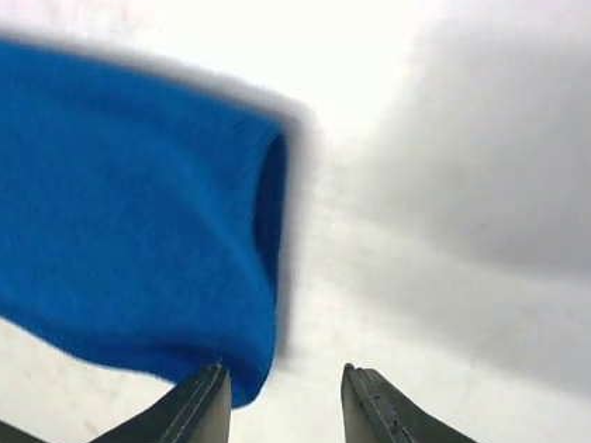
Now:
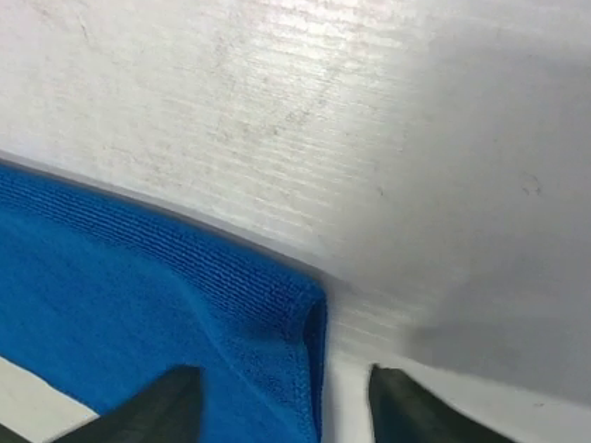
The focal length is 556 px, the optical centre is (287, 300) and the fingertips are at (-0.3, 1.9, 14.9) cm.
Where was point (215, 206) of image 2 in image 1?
[183, 53]
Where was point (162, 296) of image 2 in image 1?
[121, 160]
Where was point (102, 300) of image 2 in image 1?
[53, 179]
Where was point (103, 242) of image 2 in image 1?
[64, 100]
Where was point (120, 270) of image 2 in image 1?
[76, 137]
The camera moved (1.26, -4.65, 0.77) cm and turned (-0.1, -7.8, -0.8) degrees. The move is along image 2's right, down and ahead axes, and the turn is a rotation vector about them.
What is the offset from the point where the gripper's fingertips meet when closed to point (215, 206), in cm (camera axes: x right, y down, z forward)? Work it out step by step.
Same point in image 1: (183, 53)
Lens distortion: small
Corrected for the turn = (183, 53) rotated by (0.1, 7.8, 0.8) degrees = (263, 55)
Disparity in y = 55 - 206 = -151 px
Pixels from centre = 55 - 300 = -245 px
Depth = (focal length * move down - pixels from centre * move ahead) / disparity = (556 * (-4.65) - (-245) * 0.77) / (-151) = (-2585.4 - (-188.65)) / (-151) = -2396.75 / (-151) = 15.9 cm
Right of the camera = (x - centre x) * depth / focal length = (215 - 287) * 15.9 / 556 = -2.1 cm
Down from the camera = (y - centre y) * depth / focal length = (206 - 300) * 15.9 / 556 = -2.7 cm
Offset = (right, down, depth) - fingertips = (-2.1, -2.7, 15.9) - (-0.3, 1.9, 14.9) = (-1.8, -4.6, 1.0) cm
Would the fingertips close on that exact spot? no
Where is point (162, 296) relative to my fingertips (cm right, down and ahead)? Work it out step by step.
Same point in image 1: (121, 160)
Lens distortion: small
Corrected for the turn = (121, 160) rotated by (0.1, 7.8, 0.8) degrees = (203, 161)
Disparity in y = 161 - 296 = -135 px
Pixels from centre = 161 - 300 = -139 px
Depth = (focal length * move down - pixels from centre * move ahead) / disparity = (556 * (-4.65) - (-139) * 0.77) / (-135) = (-2585.4 - (-107.03)) / (-135) = -2478.37 / (-135) = 18.4 cm
Right of the camera = (x - centre x) * depth / focal length = (162 - 287) * 18.4 / 556 = -4.1 cm
Down from the camera = (y - centre y) * depth / focal length = (296 - 300) * 18.4 / 556 = -0.1 cm
Offset = (right, down, depth) - fingertips = (-4.1, -0.1, 18.4) - (-0.3, 1.9, 14.9) = (-3.8, -2.0, 3.5) cm
Would the fingertips close on that exact spot? no
